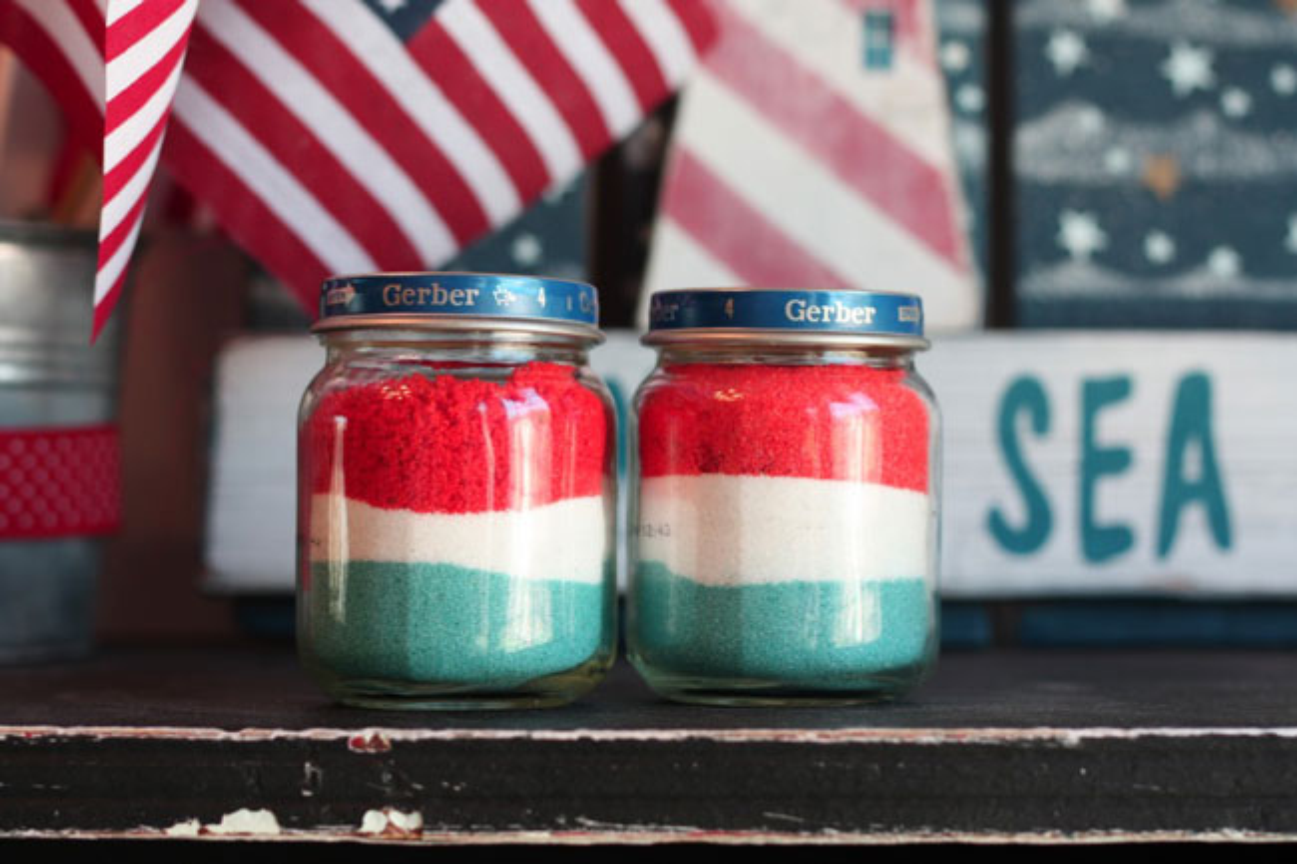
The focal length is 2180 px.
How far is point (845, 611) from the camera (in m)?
0.398
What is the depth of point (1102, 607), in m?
0.526
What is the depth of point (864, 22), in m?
0.535
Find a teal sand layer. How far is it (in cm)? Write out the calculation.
Pixel: (451, 625)
Endpoints: (300, 617), (611, 629)
Span in pixels = √((611 − 300)² + (629 − 617)²) = 311 px
Actual span ≈ 5.6 cm
Depth = focal length × actual span ÷ span in pixels = 2180 × 5.6 ÷ 311 = 39.3 cm
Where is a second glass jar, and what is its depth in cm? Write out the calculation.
Pixel: (783, 497)
Endpoints: (779, 701), (787, 294)
Span in pixels = √((787 − 779)² + (701 − 294)²) = 407 px
Actual span ≈ 7.5 cm
Depth = focal length × actual span ÷ span in pixels = 2180 × 7.5 ÷ 407 = 40.2 cm
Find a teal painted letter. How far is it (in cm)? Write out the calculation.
Pixel: (1102, 467)
Endpoints: (1102, 380), (1102, 559)
Span in pixels = 559 − 380 = 179 px
Actual span ≈ 4.3 cm
Depth = focal length × actual span ÷ span in pixels = 2180 × 4.3 ÷ 179 = 52.4 cm
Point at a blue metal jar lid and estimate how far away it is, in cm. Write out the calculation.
Pixel: (459, 302)
Endpoints: (320, 300), (597, 306)
Span in pixels = √((597 − 320)² + (306 − 300)²) = 277 px
Actual span ≈ 5.0 cm
Depth = focal length × actual span ÷ span in pixels = 2180 × 5.0 ÷ 277 = 39.4 cm
